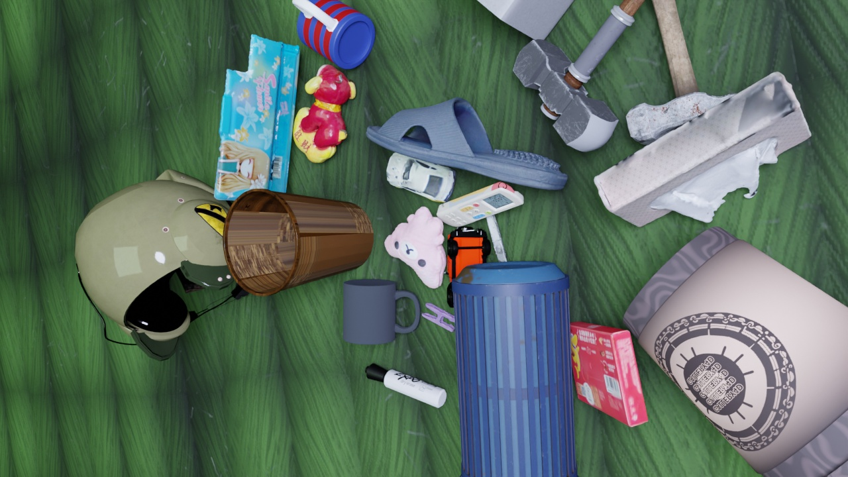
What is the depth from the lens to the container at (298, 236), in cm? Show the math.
Edge pixels: (223, 242), (373, 242)
Physical size across the view ≈ 20.1 cm
Size in pixels = 373 - 223 = 150 px
Focal length ≈ 610 px
Depth = focal length · physical size / size in pixels = 610 · 20.1 / 150 = 81.7 cm
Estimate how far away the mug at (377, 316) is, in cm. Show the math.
Edge pixels: (342, 312), (421, 312)
Physical size across the view ≈ 10.6 cm
Size in pixels = 421 - 342 = 79 px
Depth = focal length · physical size / size in pixels = 610 · 10.6 / 79 = 81.8 cm
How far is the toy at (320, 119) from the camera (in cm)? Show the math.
Edge pixels: (337, 69), (309, 160)
Physical size across the view ≈ 13.6 cm
Size in pixels = √((337 - 309)² + (160 - 69)²) = 95 px
Depth = focal length · physical size / size in pixels = 610 · 13.6 / 95 = 87.3 cm
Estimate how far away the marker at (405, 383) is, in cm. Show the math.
Edge pixels: (365, 368), (446, 401)
Physical size across the view ≈ 11.9 cm
Size in pixels = √((446 - 365)² + (401 - 368)²) = 87 px
Depth = focal length · physical size / size in pixels = 610 · 11.9 / 87 = 83.4 cm
